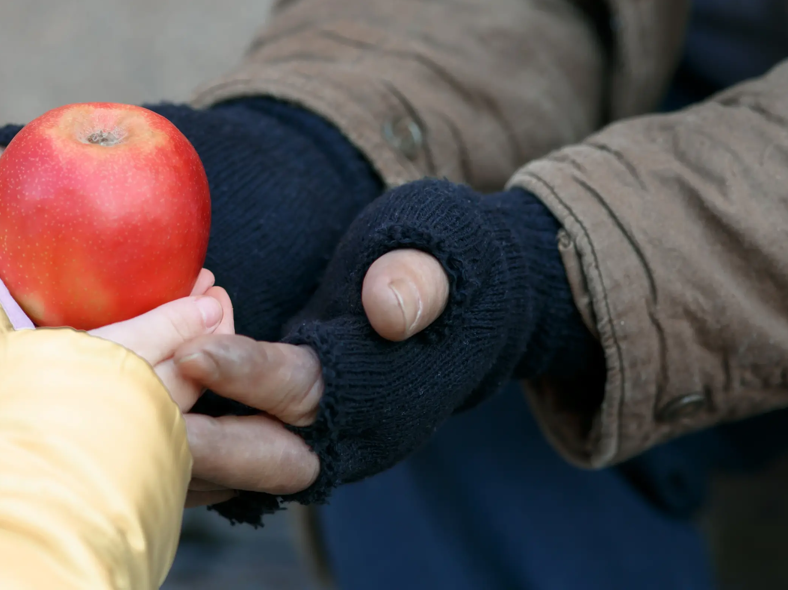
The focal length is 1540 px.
Please report the distance between the lens and the red apple near <96, 215>.
Options: 0.840 m | 0.302 m | 1.400 m | 0.504 m
Answer: 0.504 m
Would you say the black fingerless glove near <452, 350> sits under 0.4 m away from the camera?
Options: Yes | No
Answer: No
distance camera pixel <72, 277>
Options: 0.507 m | 0.763 m
Answer: 0.507 m
Work out how far the red apple near <96, 215> is from the black fingerless glove near <452, 350>.
Options: 0.061 m | 0.129 m
Answer: 0.129 m
how far apart pixel <72, 277> and pixel <683, 175>
Options: 0.220 m | 0.051 m | 0.024 m | 0.106 m
Answer: 0.220 m
Estimate how far from the lens pixel <496, 261> is.
Options: 0.115 m | 0.522 m | 0.245 m
Answer: 0.522 m
Find the depth of pixel <127, 237>.
Options: 0.504 m | 0.251 m
Answer: 0.504 m
